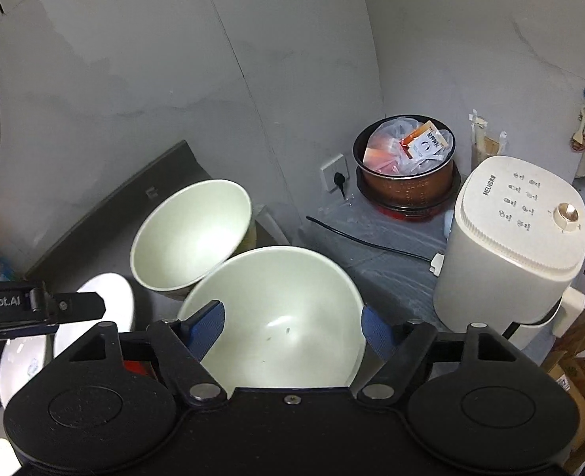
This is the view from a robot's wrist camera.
(1) Between the point at (373, 261) and the point at (228, 53), what's closest to the camera? Reply in plain English.
Solution: Should be the point at (228, 53).
(2) Going by depth from the camera, is the point at (95, 270) the nearer one relative to the point at (322, 340)? Answer yes or no.
Solution: no
(3) Find the distance between the point at (89, 399) and the camera. Reply in plain English.
Solution: About 4.4 cm.
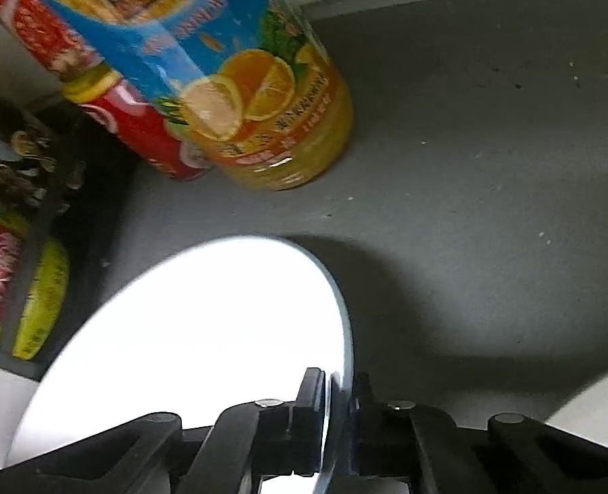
(4) Between the point at (24, 63) and the point at (120, 332), what's closest to the camera? Reply in plain English.
Solution: Should be the point at (120, 332).
(5) Going by depth from the camera, is the point at (545, 242) the nearer one relative to the point at (351, 41)? Answer yes or no.
Solution: yes
(6) Find the distance between the point at (496, 432) and the camera. Reply in plain English.
Solution: About 8.0 cm.
